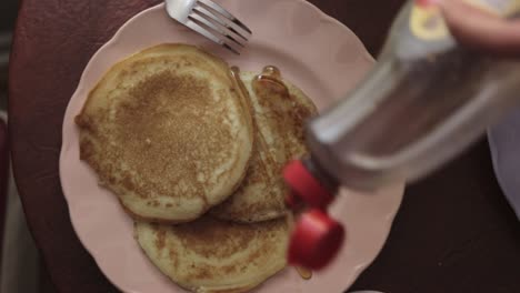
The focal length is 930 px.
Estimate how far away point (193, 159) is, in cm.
66.6
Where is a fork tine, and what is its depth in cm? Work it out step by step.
Position in the image: (218, 26)
Edges: (192, 9), (245, 43)
Span in the image = √((245 − 192)² + (43 − 9)²) = 63 px
True span ≈ 4.5 cm
Distance from the camera = focal length × true span ÷ span in the image = 930 × 4.5 ÷ 63 = 66.4 cm
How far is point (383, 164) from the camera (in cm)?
47.7
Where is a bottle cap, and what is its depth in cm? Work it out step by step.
Position in the image: (315, 240)
Edges: (299, 265), (330, 218)
Span in the image = √((330 − 299)² + (265 − 218)²) = 56 px
True span ≈ 2.9 cm
Distance from the camera = focal length × true span ÷ span in the image = 930 × 2.9 ÷ 56 = 48.2 cm
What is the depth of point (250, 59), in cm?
69.5
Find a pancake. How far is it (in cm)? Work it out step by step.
Position in the image: (167, 133)
Edges: (153, 47), (180, 220)
Span in the image = √((180 − 153)² + (220 − 47)²) = 175 px
True span ≈ 12.6 cm
Distance from the camera = focal length × true span ÷ span in the image = 930 × 12.6 ÷ 175 = 67.0 cm
